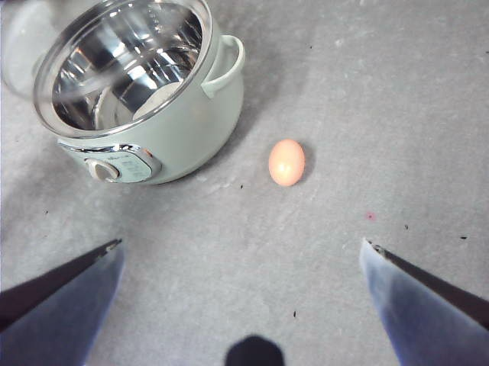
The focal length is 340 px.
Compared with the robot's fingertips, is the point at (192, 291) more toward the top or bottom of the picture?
Bottom.

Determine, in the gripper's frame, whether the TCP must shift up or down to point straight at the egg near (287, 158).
Down.

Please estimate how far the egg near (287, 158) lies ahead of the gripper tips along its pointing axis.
Around 260 millimeters.

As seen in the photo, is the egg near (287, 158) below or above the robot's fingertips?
Above.

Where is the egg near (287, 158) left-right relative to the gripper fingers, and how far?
43 millimeters to the right.

